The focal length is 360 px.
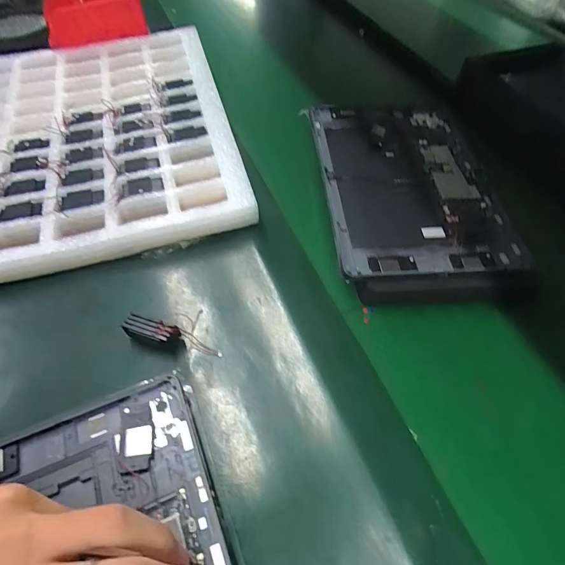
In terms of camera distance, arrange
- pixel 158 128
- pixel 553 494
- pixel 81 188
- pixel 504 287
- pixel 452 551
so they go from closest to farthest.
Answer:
pixel 452 551, pixel 553 494, pixel 504 287, pixel 81 188, pixel 158 128

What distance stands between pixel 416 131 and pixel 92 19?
0.499 meters

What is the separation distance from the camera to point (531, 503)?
0.790 ft

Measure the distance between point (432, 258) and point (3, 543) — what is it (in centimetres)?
31.4

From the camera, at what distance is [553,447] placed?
10.02 inches

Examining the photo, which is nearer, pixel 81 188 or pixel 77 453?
pixel 77 453

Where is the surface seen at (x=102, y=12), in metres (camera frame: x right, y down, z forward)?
(-0.255, -0.383, 0.512)

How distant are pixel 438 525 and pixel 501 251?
0.222 meters

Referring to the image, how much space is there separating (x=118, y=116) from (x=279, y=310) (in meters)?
0.290

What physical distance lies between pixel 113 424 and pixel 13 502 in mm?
71

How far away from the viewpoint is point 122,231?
30.5 cm

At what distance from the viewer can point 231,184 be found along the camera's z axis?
324mm

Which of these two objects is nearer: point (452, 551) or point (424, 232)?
point (452, 551)

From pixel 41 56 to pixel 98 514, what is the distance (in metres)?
0.555

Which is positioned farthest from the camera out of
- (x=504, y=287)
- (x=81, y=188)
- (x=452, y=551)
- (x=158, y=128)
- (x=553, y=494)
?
(x=158, y=128)

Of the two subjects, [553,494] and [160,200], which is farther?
[160,200]

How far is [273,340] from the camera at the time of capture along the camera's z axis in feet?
0.904

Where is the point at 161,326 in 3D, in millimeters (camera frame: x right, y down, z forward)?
(-87, 32, 262)

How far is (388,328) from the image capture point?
0.290 m

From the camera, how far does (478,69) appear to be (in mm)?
523

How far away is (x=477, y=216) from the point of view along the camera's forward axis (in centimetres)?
33.8

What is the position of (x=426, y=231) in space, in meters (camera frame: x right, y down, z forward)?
(0.128, -0.045, 0.323)

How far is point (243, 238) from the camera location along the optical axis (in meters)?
0.331
